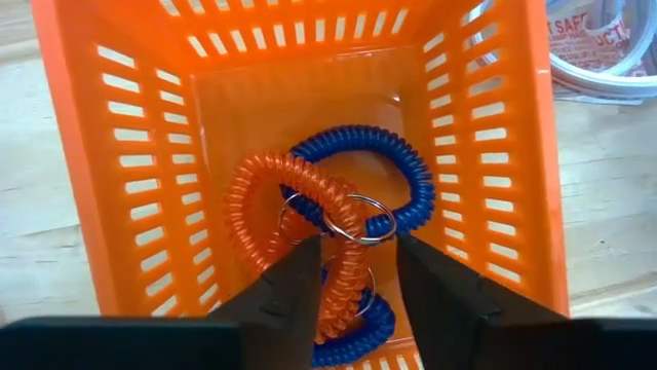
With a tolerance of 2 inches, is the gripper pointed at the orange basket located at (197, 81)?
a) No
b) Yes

a

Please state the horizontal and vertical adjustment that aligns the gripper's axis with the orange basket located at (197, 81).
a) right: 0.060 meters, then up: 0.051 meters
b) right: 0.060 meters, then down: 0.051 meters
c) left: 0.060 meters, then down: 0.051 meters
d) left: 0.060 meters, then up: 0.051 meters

d

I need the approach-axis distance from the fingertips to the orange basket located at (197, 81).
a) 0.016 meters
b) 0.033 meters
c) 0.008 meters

b

